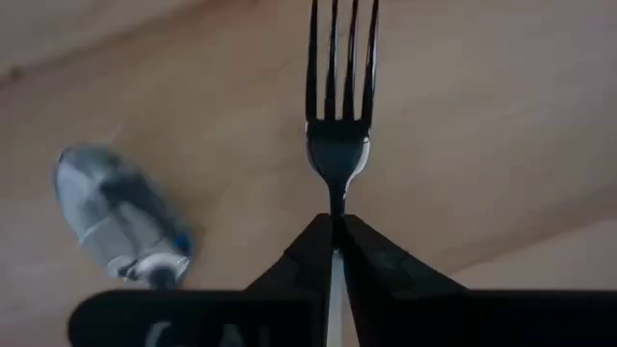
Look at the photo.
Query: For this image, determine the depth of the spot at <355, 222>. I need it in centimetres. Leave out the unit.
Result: 9.8
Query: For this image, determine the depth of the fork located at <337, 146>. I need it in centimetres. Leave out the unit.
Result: 10.3
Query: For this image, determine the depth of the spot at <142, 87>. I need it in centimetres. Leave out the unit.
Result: 12.5
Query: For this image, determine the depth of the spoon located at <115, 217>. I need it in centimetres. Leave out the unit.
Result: 11.7
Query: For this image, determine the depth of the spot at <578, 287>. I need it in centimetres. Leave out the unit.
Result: 14.2
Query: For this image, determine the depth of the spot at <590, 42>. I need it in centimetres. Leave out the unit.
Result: 12.5
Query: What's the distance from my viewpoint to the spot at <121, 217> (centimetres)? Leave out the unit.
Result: 11.7
